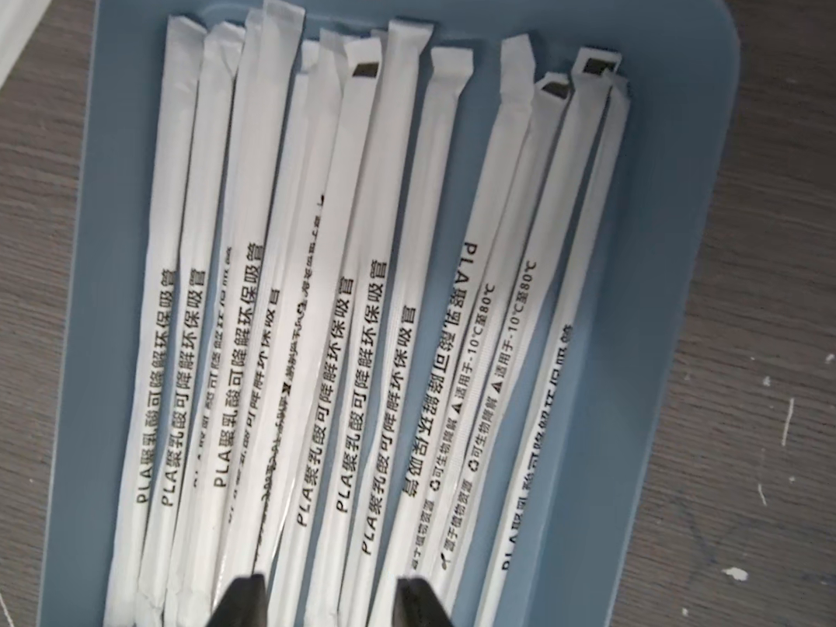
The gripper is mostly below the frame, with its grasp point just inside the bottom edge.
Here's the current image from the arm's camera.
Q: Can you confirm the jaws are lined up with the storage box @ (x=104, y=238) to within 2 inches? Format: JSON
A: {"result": false}
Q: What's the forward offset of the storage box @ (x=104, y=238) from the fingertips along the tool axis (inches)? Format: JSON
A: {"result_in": 4.1}
